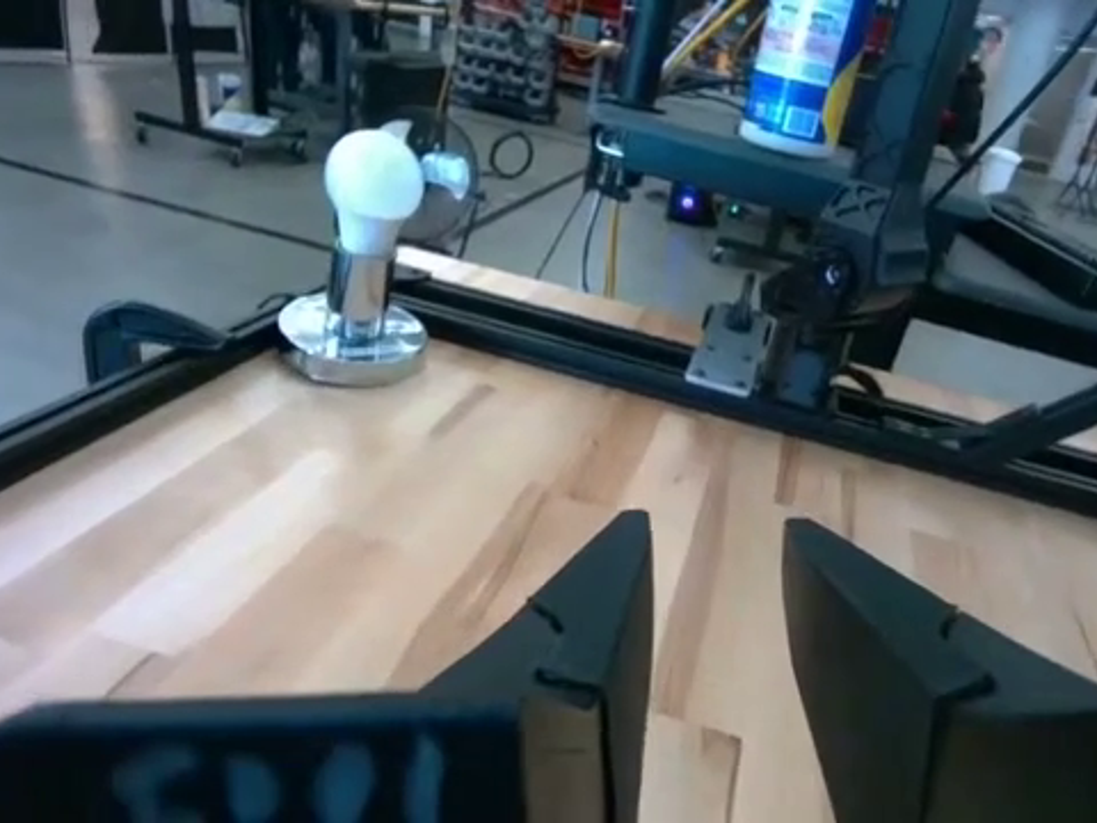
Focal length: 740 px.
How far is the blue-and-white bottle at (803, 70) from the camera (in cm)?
76.9
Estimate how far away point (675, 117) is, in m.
0.852
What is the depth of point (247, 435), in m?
0.419
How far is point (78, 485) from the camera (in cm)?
35.7
